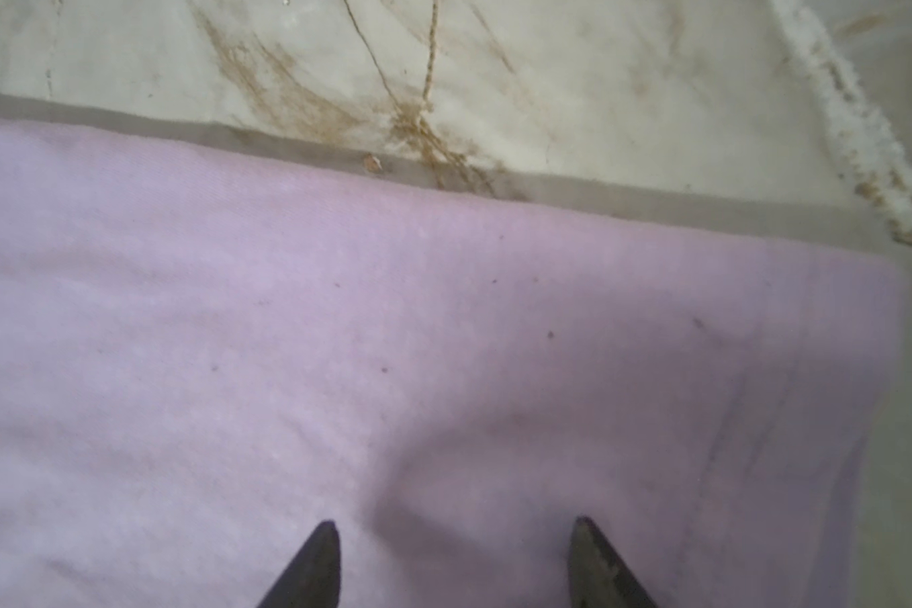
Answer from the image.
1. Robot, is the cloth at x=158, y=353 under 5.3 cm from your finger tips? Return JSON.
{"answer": false}
